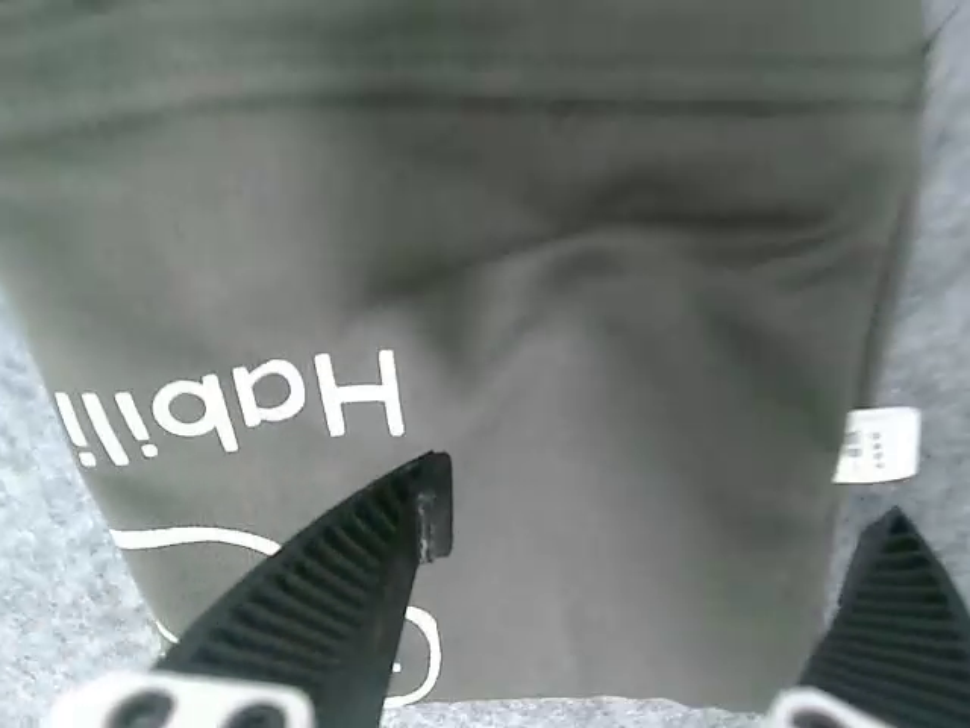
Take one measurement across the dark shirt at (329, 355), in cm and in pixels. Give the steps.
True size ≈ 18.0 cm
Edge pixels: (34, 355), (873, 355)
Size in pixels = 873 − 34 = 839 px
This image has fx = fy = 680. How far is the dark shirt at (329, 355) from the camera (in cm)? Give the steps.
Depth = focal length × true size / size in pixels = 680 × 18.0 / 839 = 14.6 cm
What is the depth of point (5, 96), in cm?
12.9
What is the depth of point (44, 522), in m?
0.175
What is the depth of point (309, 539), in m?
0.101
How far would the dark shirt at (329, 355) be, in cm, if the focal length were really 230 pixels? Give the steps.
Depth = focal length × true size / size in pixels = 230 × 18.0 / 839 = 4.9 cm
